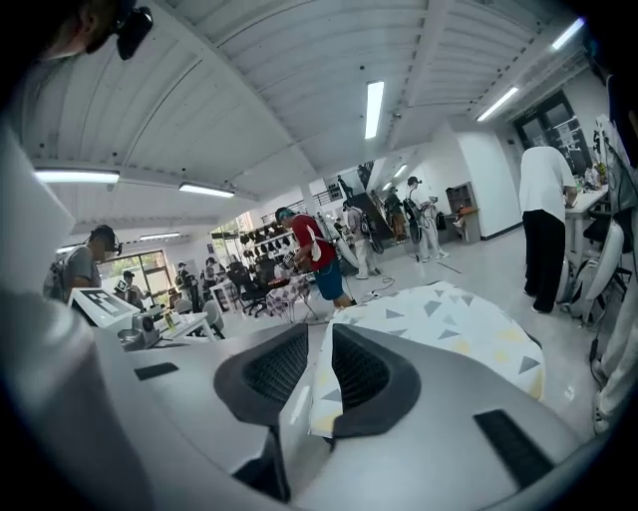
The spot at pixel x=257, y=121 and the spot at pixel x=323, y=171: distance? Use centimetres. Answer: 258.9 centimetres
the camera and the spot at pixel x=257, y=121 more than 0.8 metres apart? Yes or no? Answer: yes
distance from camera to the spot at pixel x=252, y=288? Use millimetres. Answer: 3223 millimetres
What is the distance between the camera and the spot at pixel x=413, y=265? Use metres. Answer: 2.916 metres
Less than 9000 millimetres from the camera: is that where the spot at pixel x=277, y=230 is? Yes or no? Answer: yes
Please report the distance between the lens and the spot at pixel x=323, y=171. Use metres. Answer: 4.123 metres
